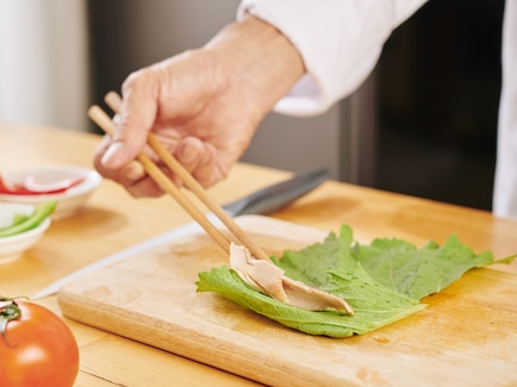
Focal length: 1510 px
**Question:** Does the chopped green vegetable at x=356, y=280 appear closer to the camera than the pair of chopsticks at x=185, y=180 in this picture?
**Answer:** Yep.

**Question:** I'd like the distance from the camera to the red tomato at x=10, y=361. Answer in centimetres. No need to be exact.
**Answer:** 79

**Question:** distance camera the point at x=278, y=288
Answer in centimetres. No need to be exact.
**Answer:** 89

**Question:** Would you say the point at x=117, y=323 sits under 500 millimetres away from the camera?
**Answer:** Nope.

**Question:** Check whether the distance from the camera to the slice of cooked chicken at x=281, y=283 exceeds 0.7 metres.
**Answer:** Yep.

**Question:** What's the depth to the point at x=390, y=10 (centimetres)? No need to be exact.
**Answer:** 119

